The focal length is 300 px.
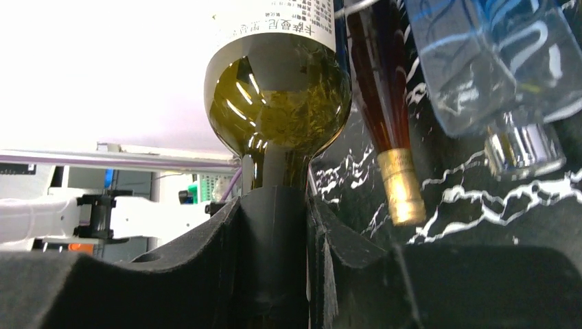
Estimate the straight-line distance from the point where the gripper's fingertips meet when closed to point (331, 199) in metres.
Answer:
0.279

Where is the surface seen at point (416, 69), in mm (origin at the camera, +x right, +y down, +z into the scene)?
(126, -99, 299)

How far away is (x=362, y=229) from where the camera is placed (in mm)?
355

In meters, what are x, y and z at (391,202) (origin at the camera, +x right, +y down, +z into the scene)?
(0.086, 0.030, 0.256)

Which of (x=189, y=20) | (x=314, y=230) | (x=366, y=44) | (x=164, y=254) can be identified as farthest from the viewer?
(x=189, y=20)

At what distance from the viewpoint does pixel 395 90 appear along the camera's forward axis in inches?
10.66

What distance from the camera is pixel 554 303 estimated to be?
31 mm

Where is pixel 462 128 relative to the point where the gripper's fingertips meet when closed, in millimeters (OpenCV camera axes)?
(117, -43, 40)

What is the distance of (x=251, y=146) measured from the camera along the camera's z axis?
0.136 m

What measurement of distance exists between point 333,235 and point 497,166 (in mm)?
133

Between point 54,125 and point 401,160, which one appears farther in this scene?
point 54,125

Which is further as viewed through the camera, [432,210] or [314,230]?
[432,210]

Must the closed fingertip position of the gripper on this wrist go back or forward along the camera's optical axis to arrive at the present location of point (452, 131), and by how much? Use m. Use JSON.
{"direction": "forward", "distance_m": 0.047}

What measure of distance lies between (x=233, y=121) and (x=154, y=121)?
0.583 m

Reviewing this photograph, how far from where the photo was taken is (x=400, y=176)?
0.826 ft

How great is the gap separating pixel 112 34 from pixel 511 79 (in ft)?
1.775

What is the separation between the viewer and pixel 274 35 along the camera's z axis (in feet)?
0.438

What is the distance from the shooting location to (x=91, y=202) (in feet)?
1.638

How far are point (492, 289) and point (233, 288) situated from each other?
96 millimetres

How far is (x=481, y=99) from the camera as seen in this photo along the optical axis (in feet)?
0.578

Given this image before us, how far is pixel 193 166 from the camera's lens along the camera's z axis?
0.747 meters

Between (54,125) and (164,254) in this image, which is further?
(54,125)

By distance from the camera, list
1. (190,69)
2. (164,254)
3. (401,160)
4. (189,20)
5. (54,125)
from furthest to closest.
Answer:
(54,125), (190,69), (189,20), (401,160), (164,254)

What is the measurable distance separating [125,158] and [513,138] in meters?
0.715

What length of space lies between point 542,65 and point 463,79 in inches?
1.79

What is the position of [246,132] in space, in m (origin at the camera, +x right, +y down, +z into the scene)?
(-0.021, -0.016, 0.136)

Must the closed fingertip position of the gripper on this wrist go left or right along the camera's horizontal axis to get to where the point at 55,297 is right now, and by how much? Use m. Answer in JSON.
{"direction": "left", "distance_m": 0.017}
